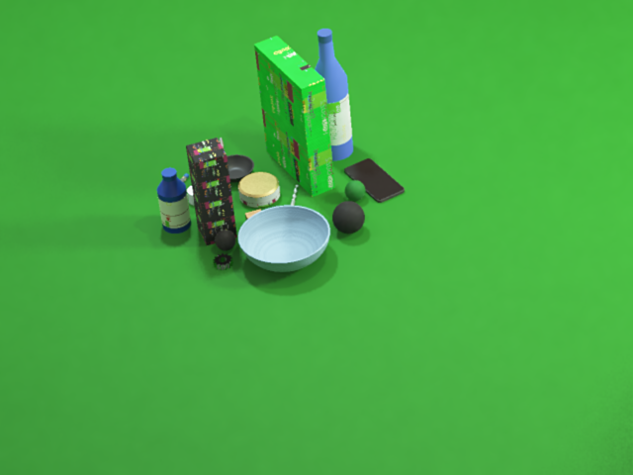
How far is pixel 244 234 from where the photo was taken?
442.0 centimetres

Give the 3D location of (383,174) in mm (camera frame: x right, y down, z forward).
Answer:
(140, -132, 4597)

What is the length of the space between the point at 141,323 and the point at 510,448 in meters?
0.808

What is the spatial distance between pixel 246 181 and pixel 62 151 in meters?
0.458

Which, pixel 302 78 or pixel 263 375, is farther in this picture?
pixel 302 78

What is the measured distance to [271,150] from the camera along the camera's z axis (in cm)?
468.0

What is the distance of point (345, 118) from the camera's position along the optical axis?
4.610 meters

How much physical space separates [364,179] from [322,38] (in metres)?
0.315

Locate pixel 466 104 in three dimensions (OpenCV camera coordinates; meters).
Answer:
(0.328, -0.291, 4.786)

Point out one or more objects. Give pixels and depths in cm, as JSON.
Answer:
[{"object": "bowl", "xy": [239, 166], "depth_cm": 466.2}]

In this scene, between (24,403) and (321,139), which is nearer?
(24,403)

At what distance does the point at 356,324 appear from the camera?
4241mm

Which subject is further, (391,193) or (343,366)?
(391,193)

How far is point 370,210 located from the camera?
4518 mm

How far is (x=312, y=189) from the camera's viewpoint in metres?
4.556

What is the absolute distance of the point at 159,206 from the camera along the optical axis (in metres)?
4.489

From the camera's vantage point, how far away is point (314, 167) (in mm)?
4526

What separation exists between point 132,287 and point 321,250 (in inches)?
15.33
